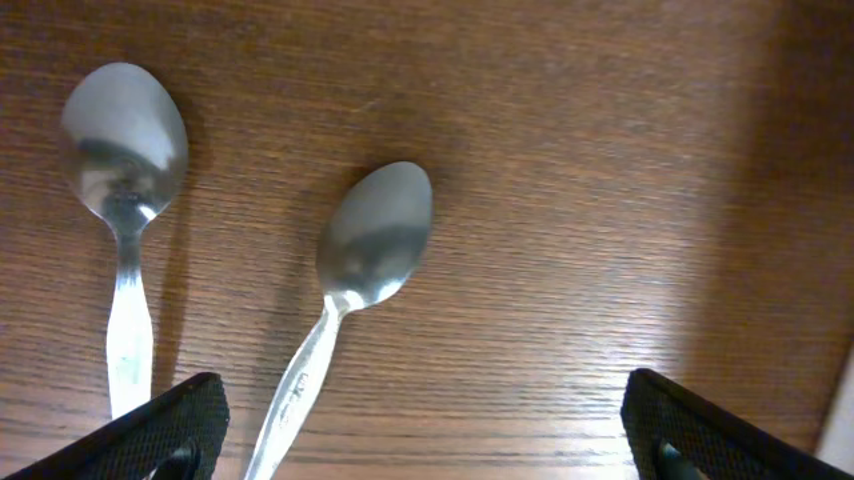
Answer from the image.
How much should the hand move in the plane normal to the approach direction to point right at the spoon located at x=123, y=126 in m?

0.076 m left, then 0.051 m up

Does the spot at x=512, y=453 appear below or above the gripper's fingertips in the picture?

below

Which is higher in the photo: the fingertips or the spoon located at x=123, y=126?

the spoon located at x=123, y=126

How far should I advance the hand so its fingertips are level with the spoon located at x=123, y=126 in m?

0.039 m

